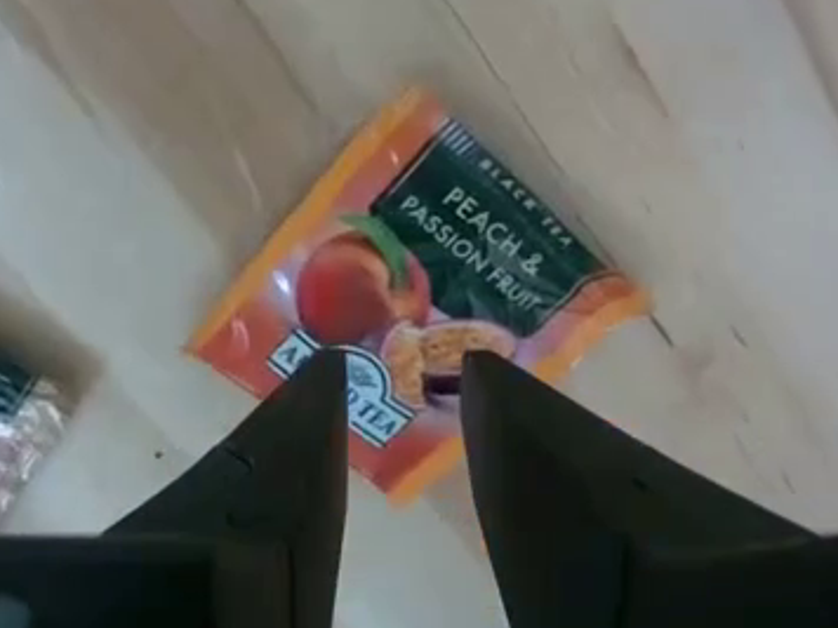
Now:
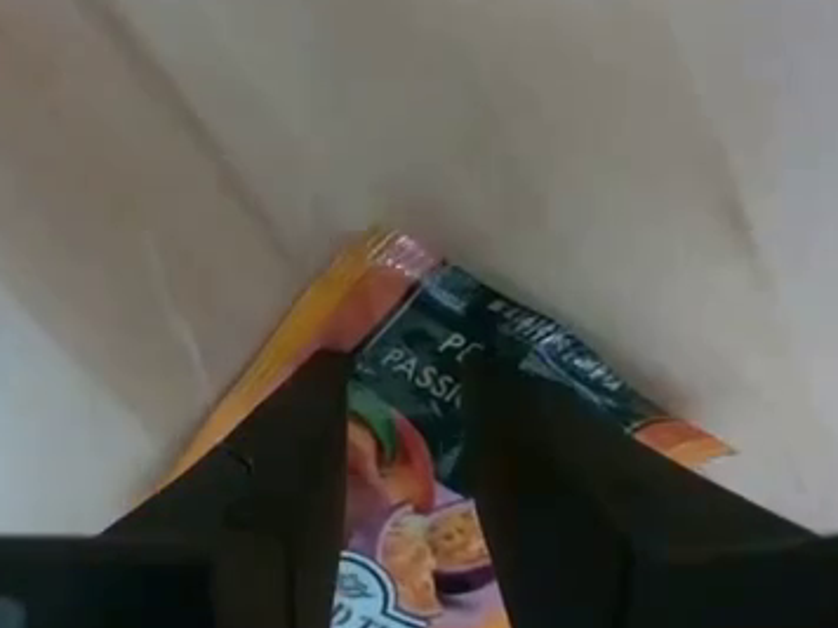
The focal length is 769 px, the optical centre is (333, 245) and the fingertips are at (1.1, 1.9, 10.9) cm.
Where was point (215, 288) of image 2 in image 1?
[271, 138]
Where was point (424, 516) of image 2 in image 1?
[420, 329]
